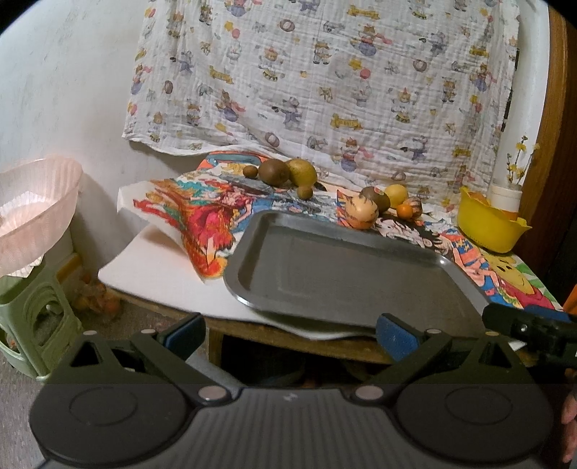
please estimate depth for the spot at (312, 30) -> 17.6 in from the camera.
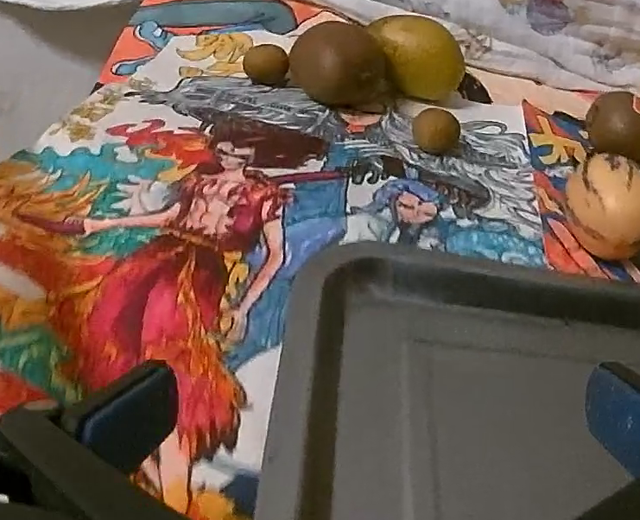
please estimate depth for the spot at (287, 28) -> 17.7 in from the camera.
